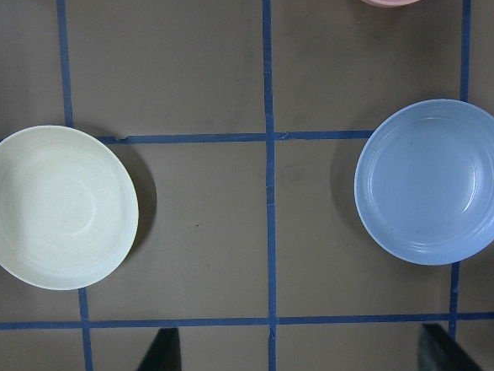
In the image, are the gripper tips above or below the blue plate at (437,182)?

below

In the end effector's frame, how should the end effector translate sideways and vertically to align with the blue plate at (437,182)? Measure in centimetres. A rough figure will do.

20 centimetres right, then 3 centimetres up

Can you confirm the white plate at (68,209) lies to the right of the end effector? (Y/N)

N

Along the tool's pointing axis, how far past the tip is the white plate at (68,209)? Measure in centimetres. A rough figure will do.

~33 centimetres

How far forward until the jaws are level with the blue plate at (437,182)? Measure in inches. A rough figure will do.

~13 inches

